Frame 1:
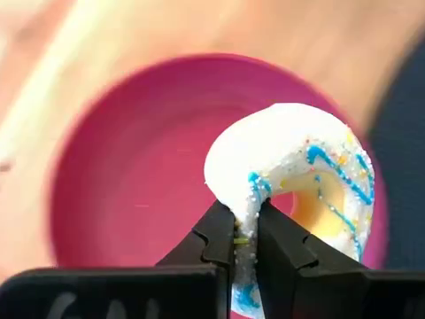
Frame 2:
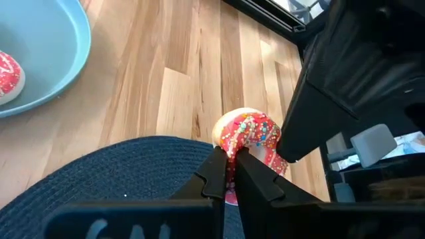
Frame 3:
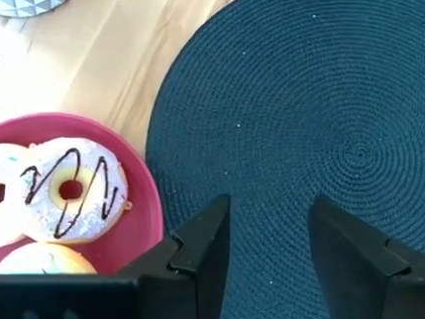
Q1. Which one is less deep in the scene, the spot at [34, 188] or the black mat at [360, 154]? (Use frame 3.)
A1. It looks like the spot at [34, 188] is nearer.

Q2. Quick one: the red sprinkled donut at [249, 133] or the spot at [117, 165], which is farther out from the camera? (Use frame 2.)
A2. That would be the spot at [117, 165].

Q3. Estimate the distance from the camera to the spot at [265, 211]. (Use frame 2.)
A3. It's 62mm away.

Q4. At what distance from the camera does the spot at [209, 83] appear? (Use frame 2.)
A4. Maybe 293mm.

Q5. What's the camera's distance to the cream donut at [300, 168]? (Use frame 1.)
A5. About 97mm.

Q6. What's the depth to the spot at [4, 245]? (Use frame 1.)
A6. About 206mm from the camera.

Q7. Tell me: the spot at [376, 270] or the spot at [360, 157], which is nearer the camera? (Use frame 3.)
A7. The closer one is the spot at [376, 270].

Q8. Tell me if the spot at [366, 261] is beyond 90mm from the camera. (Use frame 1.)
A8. Yep.

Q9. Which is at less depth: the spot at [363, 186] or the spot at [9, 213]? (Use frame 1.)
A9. the spot at [363, 186]

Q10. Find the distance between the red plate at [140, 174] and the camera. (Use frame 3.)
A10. About 275mm.

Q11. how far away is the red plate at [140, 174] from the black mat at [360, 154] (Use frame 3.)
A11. My estimate is 197mm.

